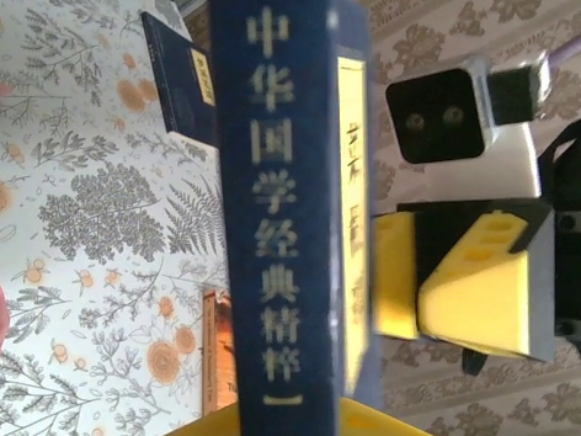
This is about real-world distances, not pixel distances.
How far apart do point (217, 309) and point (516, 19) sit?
0.533m

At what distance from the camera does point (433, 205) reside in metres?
0.226

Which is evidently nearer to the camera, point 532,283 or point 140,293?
point 532,283

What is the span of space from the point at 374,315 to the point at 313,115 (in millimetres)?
148

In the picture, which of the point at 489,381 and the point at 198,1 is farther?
the point at 198,1

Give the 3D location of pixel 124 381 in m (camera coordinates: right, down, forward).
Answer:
(-0.139, 0.137, 0.391)

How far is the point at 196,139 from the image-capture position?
2.098ft

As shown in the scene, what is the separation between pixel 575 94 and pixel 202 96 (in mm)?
500

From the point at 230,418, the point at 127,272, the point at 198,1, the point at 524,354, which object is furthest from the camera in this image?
the point at 198,1

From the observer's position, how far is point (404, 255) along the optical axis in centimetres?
20.3

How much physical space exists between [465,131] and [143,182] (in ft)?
1.258

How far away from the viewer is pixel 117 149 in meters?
0.502

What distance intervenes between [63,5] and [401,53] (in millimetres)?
438

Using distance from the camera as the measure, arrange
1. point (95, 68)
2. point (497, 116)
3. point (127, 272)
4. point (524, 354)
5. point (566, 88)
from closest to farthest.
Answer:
point (524, 354)
point (497, 116)
point (127, 272)
point (95, 68)
point (566, 88)

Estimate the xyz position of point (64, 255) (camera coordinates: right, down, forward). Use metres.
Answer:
(-0.186, 0.031, 0.390)

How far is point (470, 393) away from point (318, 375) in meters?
0.752

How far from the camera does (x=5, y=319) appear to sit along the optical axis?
265 millimetres

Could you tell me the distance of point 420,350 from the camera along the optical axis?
29.24 inches

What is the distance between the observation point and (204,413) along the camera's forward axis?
452 mm

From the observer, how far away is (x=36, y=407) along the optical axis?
1.044 ft

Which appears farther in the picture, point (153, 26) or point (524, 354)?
point (153, 26)

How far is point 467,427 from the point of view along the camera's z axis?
28.27 inches

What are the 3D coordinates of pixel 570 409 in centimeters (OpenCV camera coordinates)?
(37.7, 25.8, 62.9)
